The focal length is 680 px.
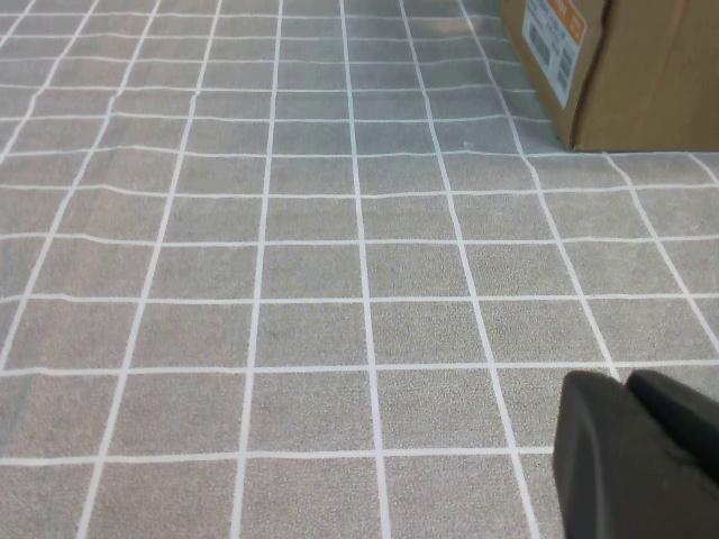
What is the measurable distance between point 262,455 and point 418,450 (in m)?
0.056

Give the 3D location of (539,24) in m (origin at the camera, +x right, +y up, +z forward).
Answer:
(0.118, 0.167, 0.440)

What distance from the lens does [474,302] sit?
301mm

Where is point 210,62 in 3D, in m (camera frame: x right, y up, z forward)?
(-0.098, 0.151, 0.464)

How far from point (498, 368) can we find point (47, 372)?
0.579 feet

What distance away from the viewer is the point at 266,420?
253 millimetres

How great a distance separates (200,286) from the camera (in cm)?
30.4

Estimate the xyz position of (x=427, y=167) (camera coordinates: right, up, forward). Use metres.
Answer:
(0.040, 0.065, 0.378)

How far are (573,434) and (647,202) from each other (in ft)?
0.949

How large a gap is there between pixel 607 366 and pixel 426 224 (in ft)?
0.367

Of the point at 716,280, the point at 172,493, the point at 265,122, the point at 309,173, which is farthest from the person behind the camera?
the point at 265,122

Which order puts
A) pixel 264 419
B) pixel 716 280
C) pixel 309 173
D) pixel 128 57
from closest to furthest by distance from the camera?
pixel 264 419 → pixel 716 280 → pixel 309 173 → pixel 128 57

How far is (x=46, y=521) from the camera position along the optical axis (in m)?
0.222

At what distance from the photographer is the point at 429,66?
18.43 inches

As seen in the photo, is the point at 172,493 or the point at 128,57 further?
the point at 128,57

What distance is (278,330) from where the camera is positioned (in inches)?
11.25

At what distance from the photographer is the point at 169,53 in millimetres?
472

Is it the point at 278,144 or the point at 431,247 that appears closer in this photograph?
the point at 431,247

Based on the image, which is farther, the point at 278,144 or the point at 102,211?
the point at 278,144

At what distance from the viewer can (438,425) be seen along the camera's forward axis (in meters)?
0.253

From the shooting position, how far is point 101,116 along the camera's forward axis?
0.408 m

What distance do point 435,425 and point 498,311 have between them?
0.068m

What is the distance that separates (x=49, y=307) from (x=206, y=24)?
298 mm
